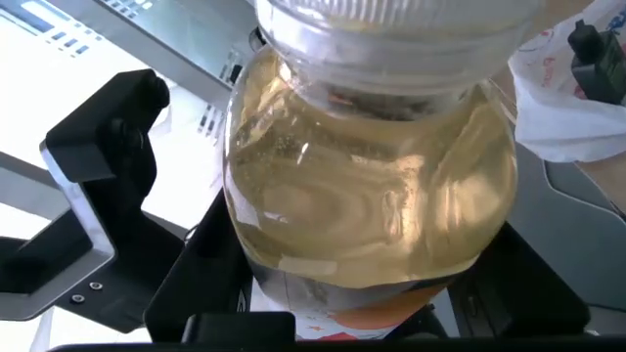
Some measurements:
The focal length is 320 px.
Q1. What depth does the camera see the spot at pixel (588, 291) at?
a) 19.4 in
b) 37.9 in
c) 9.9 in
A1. b

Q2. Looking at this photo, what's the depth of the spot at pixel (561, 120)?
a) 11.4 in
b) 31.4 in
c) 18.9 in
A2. c

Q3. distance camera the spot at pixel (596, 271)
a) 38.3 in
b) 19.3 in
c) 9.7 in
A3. a

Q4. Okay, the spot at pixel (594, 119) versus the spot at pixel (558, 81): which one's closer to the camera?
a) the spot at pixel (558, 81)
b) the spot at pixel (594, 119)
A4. b

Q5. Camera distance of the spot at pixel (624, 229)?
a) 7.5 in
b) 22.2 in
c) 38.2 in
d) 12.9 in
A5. c

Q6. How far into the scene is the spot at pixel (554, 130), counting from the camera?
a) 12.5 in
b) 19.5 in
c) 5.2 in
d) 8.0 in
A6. b

